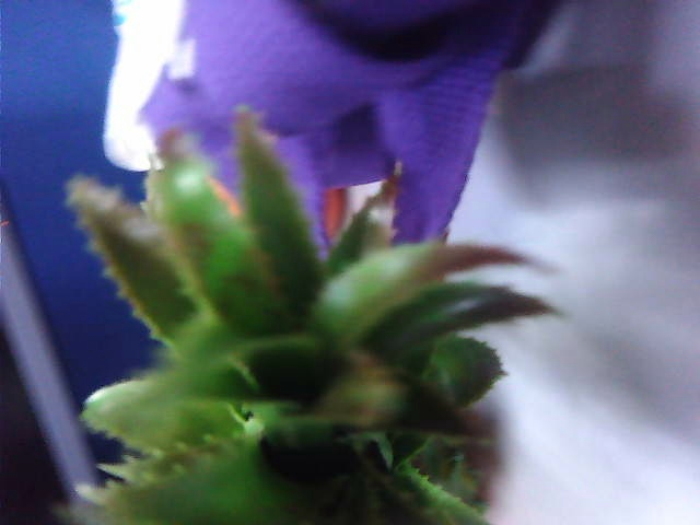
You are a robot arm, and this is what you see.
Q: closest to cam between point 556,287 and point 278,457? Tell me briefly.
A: Point 278,457, I think.
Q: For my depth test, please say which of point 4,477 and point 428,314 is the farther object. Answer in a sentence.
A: Point 4,477 is the more distant one.
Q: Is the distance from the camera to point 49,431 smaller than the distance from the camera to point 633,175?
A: no
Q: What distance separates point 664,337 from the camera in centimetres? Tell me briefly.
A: Looks like 10.8 cm.
